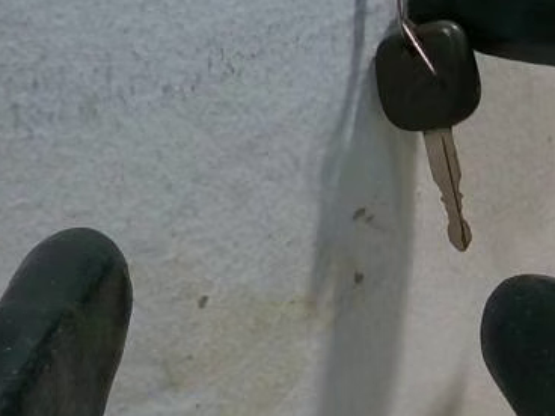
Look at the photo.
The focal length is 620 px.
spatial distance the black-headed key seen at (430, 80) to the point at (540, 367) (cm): 14
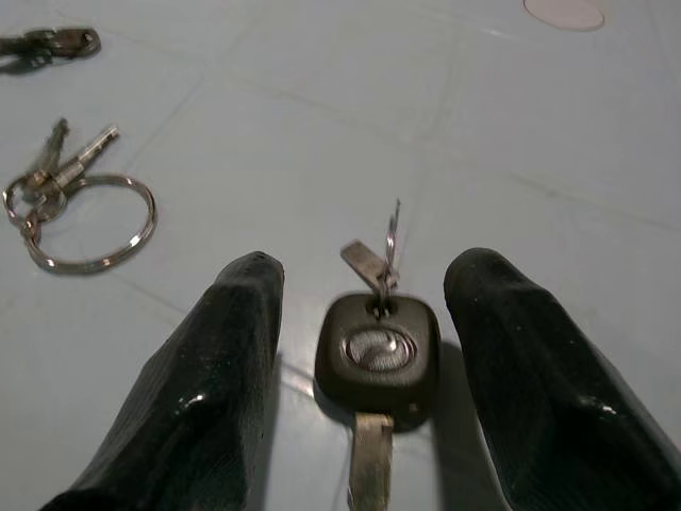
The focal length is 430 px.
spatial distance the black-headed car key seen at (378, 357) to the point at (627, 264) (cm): 10
